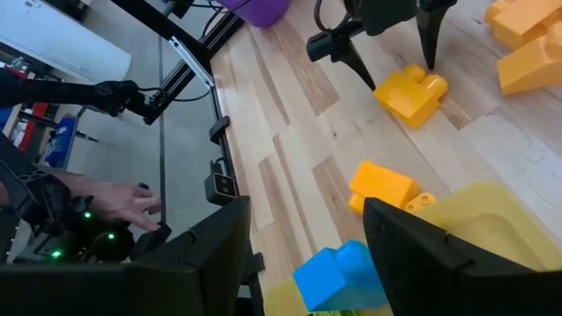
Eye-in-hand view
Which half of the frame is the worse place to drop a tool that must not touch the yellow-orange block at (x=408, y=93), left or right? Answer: right
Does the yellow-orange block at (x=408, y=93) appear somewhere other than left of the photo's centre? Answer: yes
